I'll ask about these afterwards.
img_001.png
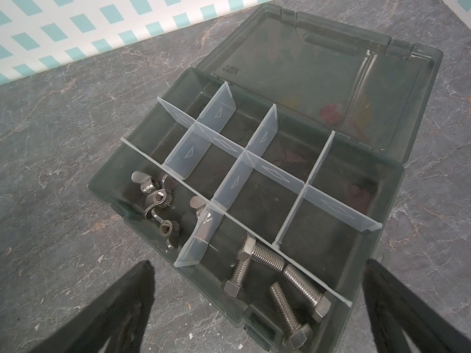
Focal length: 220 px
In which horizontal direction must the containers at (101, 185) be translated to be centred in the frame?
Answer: right
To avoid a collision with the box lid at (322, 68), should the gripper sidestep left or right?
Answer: left
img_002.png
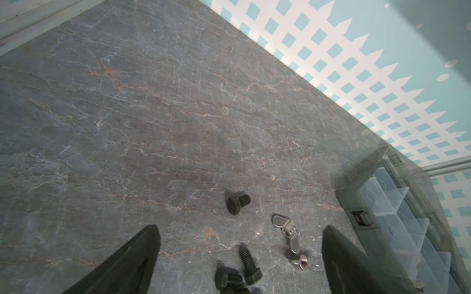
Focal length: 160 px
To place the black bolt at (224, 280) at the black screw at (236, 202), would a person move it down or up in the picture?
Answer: up
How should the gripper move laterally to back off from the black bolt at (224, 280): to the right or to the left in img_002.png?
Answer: right
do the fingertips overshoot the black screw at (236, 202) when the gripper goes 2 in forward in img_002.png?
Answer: no
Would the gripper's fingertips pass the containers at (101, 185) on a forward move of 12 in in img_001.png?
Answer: yes
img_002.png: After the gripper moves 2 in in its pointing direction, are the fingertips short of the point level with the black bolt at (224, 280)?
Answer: no
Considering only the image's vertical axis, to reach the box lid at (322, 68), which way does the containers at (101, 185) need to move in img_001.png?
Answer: up
